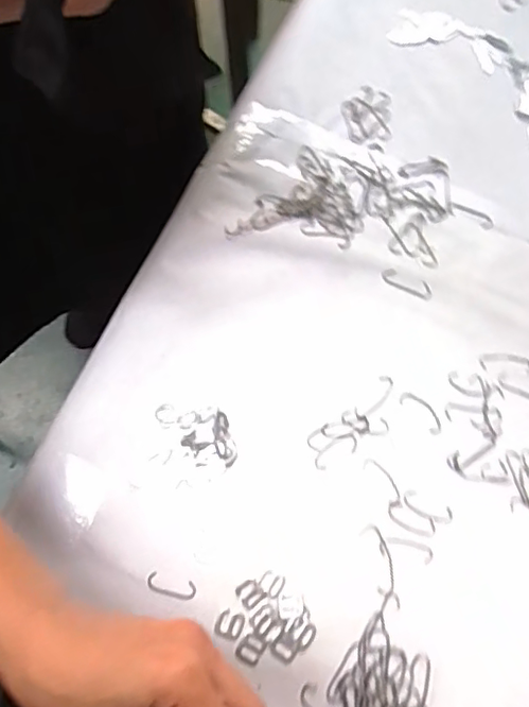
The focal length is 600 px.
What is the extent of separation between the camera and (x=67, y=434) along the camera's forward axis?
451mm

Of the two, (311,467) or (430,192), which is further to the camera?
(430,192)

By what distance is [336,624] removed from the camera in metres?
0.420

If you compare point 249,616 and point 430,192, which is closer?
point 249,616

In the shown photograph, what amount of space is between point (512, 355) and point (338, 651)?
26.5cm

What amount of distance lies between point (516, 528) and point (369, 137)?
13.88 inches

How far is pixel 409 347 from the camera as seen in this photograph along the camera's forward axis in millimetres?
486

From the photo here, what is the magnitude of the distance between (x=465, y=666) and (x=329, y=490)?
151 millimetres

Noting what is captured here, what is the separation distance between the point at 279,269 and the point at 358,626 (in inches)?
10.99

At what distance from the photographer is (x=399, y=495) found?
0.448 metres

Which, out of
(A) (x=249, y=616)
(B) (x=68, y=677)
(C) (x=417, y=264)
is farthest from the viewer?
(C) (x=417, y=264)

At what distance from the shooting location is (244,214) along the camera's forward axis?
513 millimetres

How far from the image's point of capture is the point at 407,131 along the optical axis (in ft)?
1.813

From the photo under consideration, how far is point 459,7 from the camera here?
23.59 inches

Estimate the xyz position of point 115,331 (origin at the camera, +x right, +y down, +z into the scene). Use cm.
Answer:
(-11.8, -1.7, 47.8)

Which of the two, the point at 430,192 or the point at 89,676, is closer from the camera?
the point at 89,676

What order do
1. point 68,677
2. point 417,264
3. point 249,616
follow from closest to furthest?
point 68,677 < point 249,616 < point 417,264

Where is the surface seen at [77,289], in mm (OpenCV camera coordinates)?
(-265, -91, 859)

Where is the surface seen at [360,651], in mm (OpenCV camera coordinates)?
(67, 208, 414)

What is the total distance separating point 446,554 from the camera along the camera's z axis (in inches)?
17.19

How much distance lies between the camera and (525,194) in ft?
1.753

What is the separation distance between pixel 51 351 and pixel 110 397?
33.47 inches

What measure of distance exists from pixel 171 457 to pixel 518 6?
0.551 meters
